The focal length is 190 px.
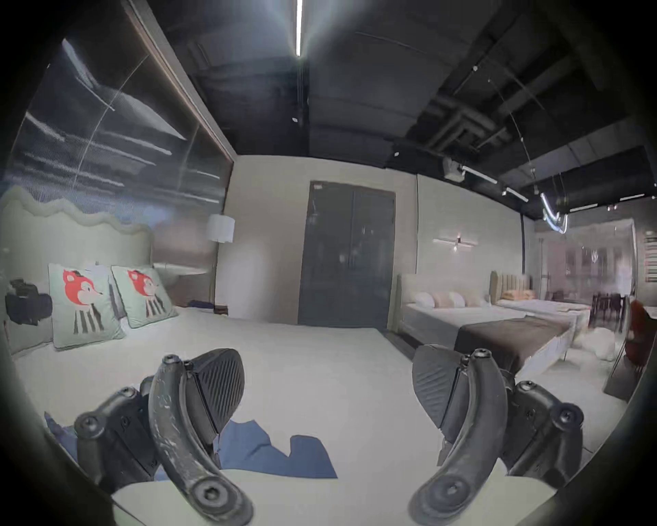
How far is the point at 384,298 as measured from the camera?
9.864 feet

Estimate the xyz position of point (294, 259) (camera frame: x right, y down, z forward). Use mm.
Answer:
(-508, -67, 2892)

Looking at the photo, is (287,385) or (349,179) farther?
(349,179)

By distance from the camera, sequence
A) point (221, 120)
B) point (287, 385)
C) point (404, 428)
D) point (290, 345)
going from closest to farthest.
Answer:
1. point (404, 428)
2. point (287, 385)
3. point (290, 345)
4. point (221, 120)

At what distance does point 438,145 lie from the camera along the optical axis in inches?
113.32

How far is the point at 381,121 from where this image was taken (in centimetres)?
193.9

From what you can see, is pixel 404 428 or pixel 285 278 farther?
pixel 285 278

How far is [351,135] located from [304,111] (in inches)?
29.95

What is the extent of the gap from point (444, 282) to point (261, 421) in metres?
3.279

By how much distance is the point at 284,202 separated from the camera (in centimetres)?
290.6

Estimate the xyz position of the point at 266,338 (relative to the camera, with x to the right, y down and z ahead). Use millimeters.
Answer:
(-348, 417, 1004)

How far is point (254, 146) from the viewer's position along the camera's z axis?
113.22 inches

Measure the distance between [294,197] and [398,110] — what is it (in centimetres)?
195.3

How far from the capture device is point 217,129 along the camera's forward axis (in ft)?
6.498

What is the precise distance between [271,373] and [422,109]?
8.738ft

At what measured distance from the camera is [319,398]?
0.524 m

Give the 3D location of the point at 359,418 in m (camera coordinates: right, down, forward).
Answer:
(0.088, 0.437, 0.434)

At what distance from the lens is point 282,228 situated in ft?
9.475

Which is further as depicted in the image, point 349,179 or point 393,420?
point 349,179

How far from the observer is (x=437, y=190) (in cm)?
312.2

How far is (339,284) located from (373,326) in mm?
896

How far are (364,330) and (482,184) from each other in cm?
401.0

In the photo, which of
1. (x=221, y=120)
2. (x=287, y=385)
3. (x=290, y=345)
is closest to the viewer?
(x=287, y=385)
